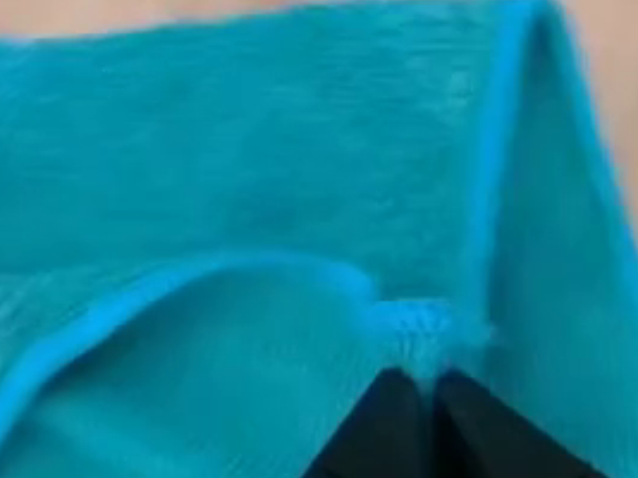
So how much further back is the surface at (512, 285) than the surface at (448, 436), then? About 0.054 m
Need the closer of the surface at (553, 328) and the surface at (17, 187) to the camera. The surface at (553, 328)
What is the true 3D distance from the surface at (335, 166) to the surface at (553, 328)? About 0.049 m
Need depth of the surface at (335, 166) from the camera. About 0.146 m
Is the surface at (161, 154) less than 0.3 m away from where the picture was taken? Yes
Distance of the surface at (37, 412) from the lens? About 0.151 m
